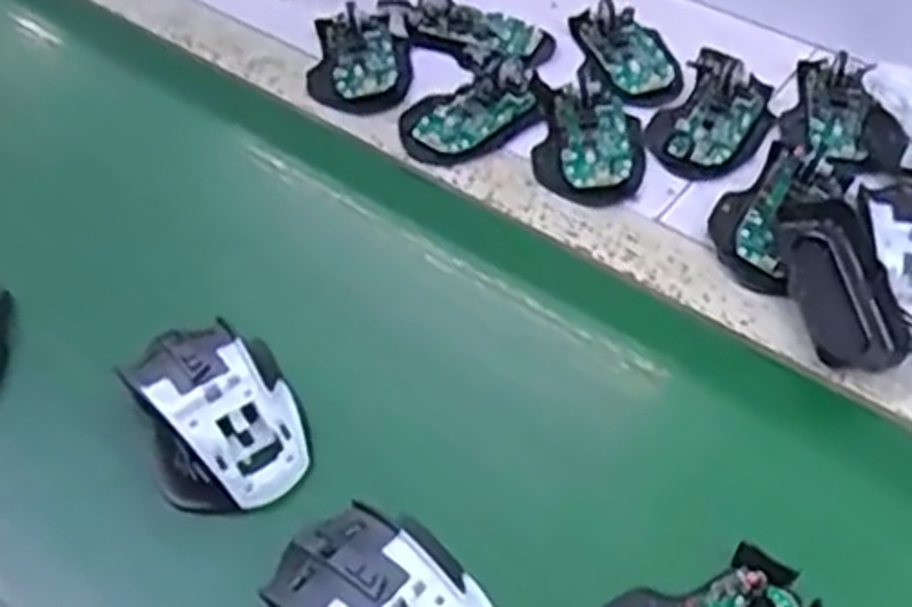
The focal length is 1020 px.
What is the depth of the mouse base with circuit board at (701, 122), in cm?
72.1
